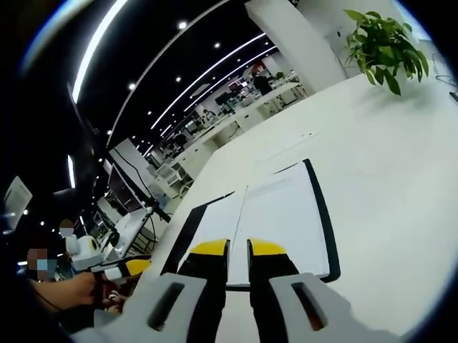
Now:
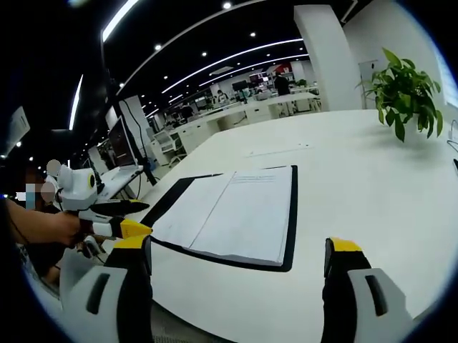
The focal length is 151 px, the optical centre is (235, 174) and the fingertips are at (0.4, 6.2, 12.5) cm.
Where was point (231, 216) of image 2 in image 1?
[258, 235]
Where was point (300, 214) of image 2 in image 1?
[331, 211]
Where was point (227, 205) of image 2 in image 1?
[250, 224]
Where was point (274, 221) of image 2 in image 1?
[307, 226]
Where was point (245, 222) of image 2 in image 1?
[276, 238]
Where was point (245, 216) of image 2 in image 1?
[273, 231]
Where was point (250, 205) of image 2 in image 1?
[274, 218]
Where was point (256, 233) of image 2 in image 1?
[291, 247]
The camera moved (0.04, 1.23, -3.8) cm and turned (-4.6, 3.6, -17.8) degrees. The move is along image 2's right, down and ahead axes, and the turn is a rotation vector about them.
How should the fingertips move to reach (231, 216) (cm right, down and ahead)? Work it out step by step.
Same point in image 1: (258, 235)
Lens distortion: small
With the camera's turn undone = (258, 235) rotated by (4.6, -3.6, 17.8) degrees = (231, 224)
Shift in y = 224 − 216 = 8 px, too small to triangulate
Estimated depth ≈ 32.7 cm
Right of the camera = (x − centre x) × depth / focal length = (231 − 235) × 32.7 / 151 = -0.9 cm
Down from the camera = (y − centre y) × depth / focal length = (216 − 174) × 32.7 / 151 = 9.1 cm
From the fingertips = (right, down, depth) − fingertips = (-0.9, 9.1, 32.7) − (0.4, 6.2, 12.5) = (-1.3, 2.9, 20.2) cm
Would closing now pinch that exact spot? no
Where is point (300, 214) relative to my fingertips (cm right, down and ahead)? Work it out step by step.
Same point in image 1: (331, 211)
Lens distortion: too large to triangulate
Estimated depth ≈ 27.5 cm
Right of the camera ≈ 13.2 cm
Down from the camera ≈ 8.0 cm
From the fingertips = (right, down, depth) − fingertips = (13.2, 8.0, 27.5) − (0.4, 6.2, 12.5) = (12.8, 1.8, 15.0) cm
Would closing now pinch that exact spot? no
